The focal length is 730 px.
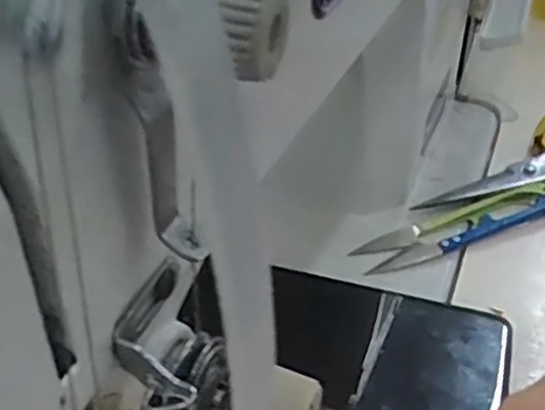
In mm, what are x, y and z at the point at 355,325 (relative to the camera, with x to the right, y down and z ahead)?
(39, 56, 343)

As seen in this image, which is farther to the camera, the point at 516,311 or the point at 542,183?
the point at 542,183

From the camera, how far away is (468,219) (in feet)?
1.334

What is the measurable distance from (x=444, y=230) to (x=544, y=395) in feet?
0.455

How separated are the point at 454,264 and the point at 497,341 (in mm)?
58

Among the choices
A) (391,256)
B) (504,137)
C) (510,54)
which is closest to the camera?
(391,256)

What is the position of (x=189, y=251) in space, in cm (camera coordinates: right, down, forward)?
(-1.6, 0.9, 13.8)

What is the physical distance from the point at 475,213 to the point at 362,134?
0.258 ft

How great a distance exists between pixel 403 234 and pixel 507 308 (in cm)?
6.9

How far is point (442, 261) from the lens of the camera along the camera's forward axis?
1.249ft

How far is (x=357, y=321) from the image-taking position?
0.343 metres

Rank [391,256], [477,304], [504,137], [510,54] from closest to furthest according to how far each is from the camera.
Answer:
[477,304] → [391,256] → [510,54] → [504,137]

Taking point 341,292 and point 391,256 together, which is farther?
point 391,256

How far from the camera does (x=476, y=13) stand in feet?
1.622

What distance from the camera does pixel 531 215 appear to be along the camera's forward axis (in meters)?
0.406

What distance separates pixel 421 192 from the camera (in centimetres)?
43.1

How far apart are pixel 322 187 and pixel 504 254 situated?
0.102 m

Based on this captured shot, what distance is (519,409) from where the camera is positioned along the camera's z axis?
264 millimetres

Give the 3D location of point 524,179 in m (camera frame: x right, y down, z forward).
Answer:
(0.143, -0.014, 0.426)

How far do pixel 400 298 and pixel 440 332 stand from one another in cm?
2.6

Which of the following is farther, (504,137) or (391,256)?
(504,137)

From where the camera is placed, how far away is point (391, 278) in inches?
14.69

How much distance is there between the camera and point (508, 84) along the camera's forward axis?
49.9 centimetres
